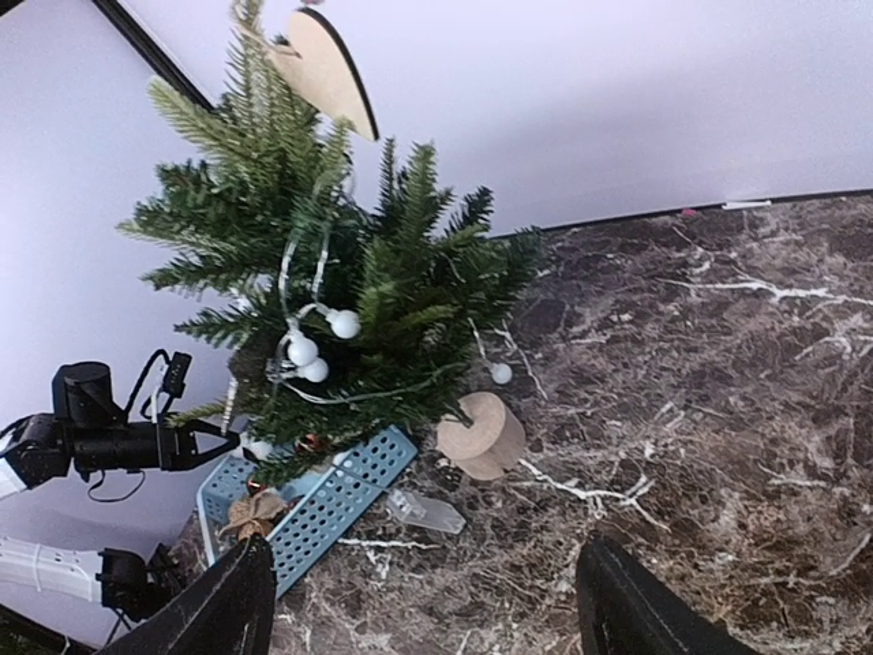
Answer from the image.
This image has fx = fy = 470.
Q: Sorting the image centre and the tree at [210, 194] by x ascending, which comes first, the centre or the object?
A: the object
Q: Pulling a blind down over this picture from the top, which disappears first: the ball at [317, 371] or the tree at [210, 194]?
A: the tree
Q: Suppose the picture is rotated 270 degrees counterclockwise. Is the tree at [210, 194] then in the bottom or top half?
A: top
